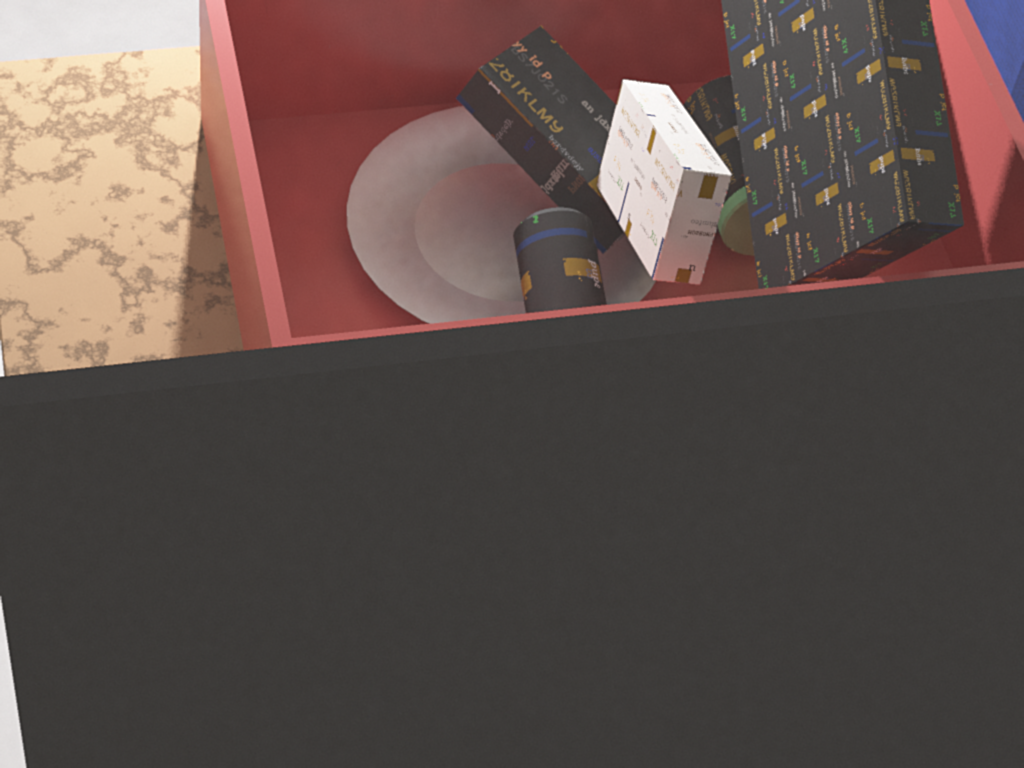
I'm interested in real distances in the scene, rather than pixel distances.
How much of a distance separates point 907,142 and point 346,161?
499 millimetres

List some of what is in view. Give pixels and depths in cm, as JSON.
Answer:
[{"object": "box", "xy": [549, 124], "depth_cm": 178.5}]

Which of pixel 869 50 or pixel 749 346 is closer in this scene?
pixel 749 346

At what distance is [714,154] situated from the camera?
5.372 feet

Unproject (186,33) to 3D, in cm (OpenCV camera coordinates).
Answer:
(-46.0, -49.5, 321.9)

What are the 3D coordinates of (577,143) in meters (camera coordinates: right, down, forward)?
(0.051, -0.189, 1.789)

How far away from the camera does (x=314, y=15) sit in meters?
1.825

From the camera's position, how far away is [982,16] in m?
3.263

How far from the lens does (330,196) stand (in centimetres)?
185.8

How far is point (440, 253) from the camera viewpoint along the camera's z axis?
1.825 meters

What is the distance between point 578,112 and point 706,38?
0.192 metres

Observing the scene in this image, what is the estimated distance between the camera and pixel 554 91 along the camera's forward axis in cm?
180.6

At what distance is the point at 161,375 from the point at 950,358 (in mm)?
455

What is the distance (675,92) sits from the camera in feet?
6.468

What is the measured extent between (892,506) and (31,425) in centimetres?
55.2

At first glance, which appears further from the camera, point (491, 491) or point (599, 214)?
point (599, 214)

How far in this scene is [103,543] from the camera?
1.284 metres
